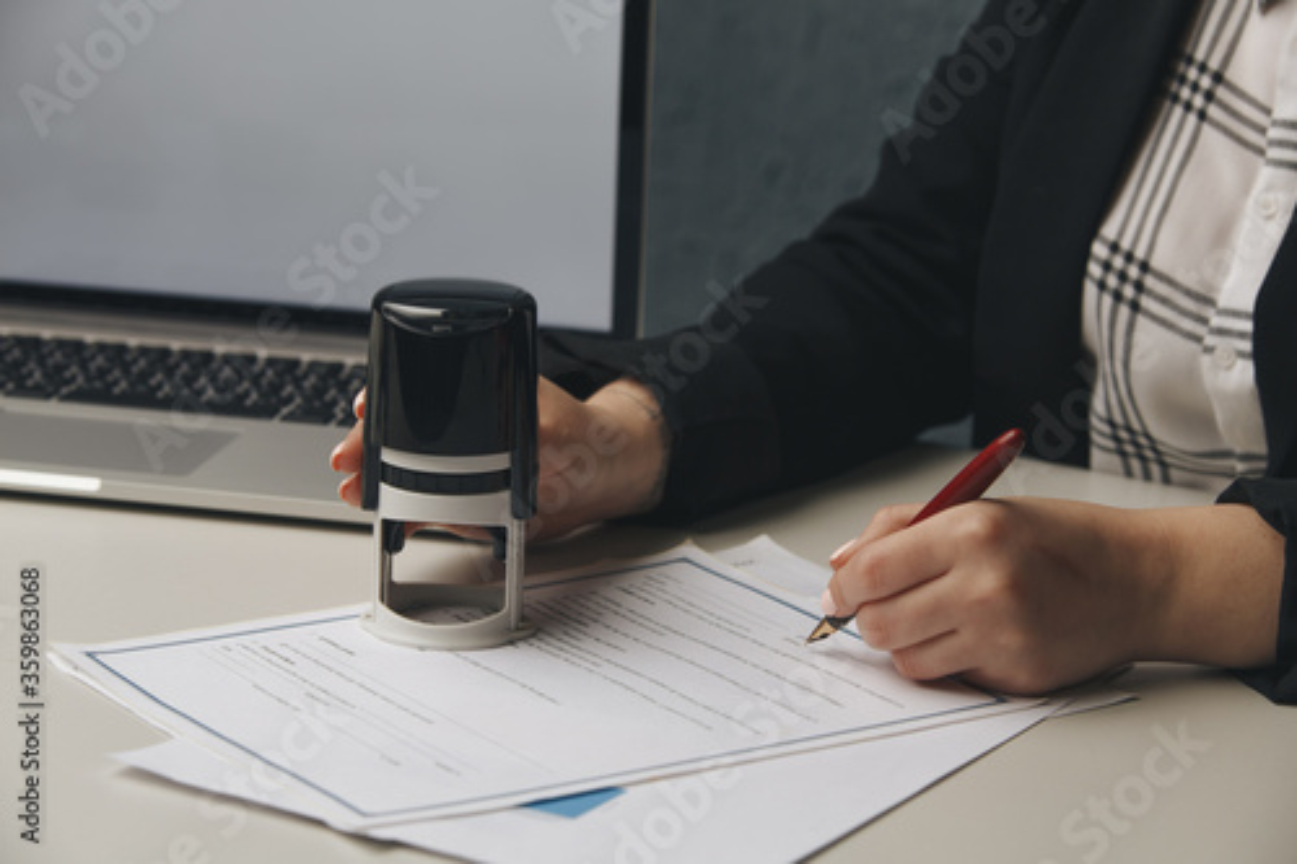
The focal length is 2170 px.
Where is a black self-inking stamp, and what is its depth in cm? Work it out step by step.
Pixel: (450, 450)
Endpoints: (447, 647), (455, 281)
Size in pixels = √((455 - 447)² + (647 - 281)²) = 366 px
Real size ≈ 10.2 cm
Depth = focal length · real size / size in pixels = 2170 · 10.2 / 366 = 60.5 cm
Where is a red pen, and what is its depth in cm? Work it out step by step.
Pixel: (953, 496)
Endpoints: (808, 644), (1020, 429)
Size in pixels = √((1020 - 808)² + (644 - 429)²) = 302 px
Real size ≈ 8.6 cm
Depth = focal length · real size / size in pixels = 2170 · 8.6 / 302 = 61.8 cm
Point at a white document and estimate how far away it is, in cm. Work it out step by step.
Pixel: (527, 696)
Endpoints: (92, 681), (1025, 704)
Size in pixels = √((1025 - 92)² + (704 - 681)²) = 933 px
Real size ≈ 24.9 cm
Depth = focal length · real size / size in pixels = 2170 · 24.9 / 933 = 57.9 cm
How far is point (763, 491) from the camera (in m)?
0.758
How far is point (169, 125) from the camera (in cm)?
84.4
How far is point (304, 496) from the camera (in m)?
0.696
